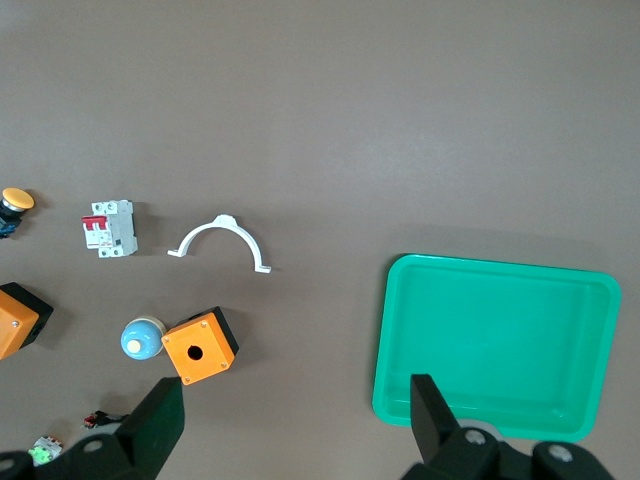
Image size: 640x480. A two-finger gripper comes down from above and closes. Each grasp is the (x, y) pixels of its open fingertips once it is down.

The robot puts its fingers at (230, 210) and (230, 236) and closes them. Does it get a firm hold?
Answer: Yes

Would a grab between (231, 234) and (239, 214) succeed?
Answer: Yes

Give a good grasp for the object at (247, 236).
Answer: [[225, 234], [228, 207]]

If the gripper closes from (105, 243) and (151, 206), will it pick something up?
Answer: No

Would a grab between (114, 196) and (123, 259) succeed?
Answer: Yes

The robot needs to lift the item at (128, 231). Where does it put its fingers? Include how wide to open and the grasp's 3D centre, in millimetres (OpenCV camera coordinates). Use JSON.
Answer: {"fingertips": [[82, 238], [133, 208]], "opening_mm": 87, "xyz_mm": [-300, -25, 537]}

